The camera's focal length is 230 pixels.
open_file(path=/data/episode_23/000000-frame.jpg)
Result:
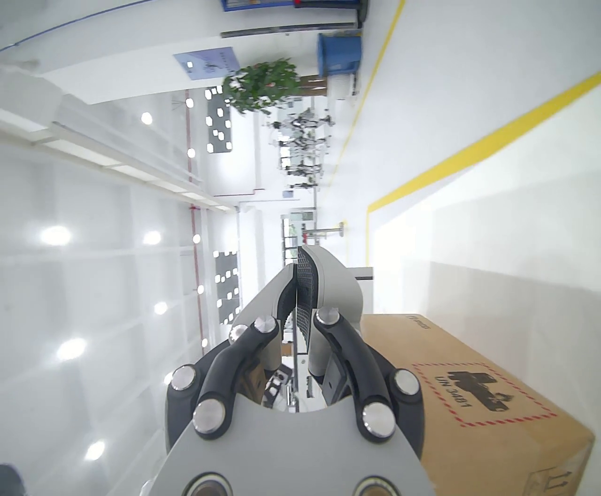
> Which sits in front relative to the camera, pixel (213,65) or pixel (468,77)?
Pixel (468,77).
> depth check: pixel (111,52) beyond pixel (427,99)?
Yes.
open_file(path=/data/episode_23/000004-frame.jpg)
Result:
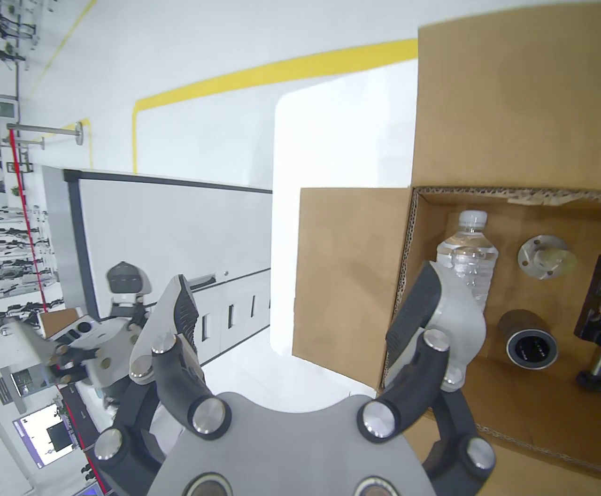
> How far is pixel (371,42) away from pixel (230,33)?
They're about 0.91 metres apart.
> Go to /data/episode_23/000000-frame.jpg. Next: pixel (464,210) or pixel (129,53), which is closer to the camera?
Pixel (464,210) is nearer.
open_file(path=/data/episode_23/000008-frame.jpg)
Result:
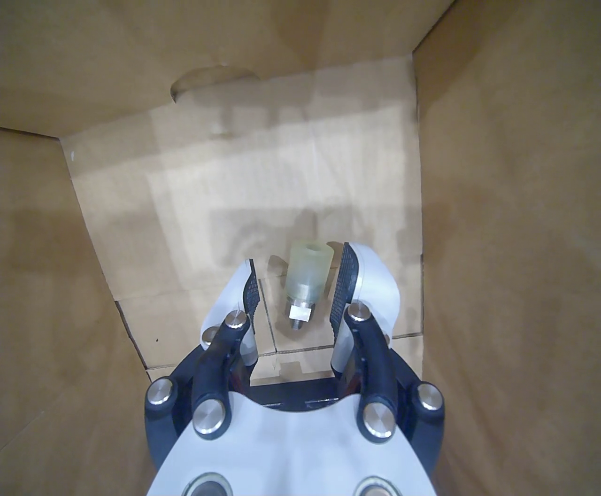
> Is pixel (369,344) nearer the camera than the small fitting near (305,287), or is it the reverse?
Looks like pixel (369,344).
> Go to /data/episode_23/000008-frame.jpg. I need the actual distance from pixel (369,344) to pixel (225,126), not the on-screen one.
0.14 metres or so.
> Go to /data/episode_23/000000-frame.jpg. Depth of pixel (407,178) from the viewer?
Roughly 1.75 metres from the viewpoint.
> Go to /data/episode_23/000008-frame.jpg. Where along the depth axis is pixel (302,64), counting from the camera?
The depth is 0.12 metres.
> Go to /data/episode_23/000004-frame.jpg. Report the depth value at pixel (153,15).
Pixel (153,15) sits about 1.68 metres away.
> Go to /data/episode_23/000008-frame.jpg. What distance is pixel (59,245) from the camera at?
Approximately 0.13 metres.
